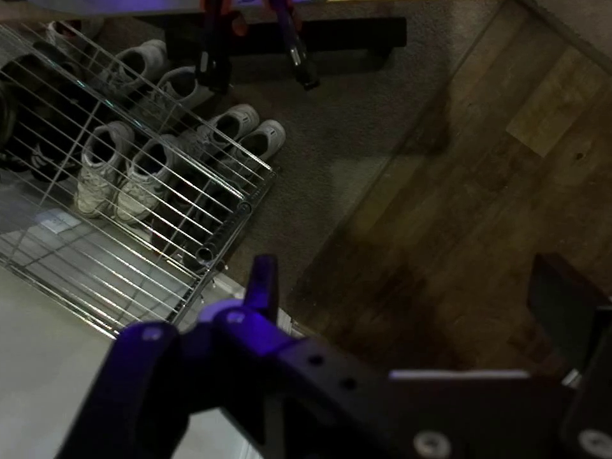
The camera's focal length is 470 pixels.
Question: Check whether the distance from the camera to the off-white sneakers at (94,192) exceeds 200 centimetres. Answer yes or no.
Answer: no

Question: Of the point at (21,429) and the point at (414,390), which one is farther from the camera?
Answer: the point at (21,429)

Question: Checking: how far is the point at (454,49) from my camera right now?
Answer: 128.9 centimetres

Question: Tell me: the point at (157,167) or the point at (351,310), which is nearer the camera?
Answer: the point at (157,167)

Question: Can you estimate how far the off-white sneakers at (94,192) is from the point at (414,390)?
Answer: 120.0 centimetres

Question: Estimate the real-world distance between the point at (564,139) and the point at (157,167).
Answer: 112.3 centimetres

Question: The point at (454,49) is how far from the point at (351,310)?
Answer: 84.1 centimetres

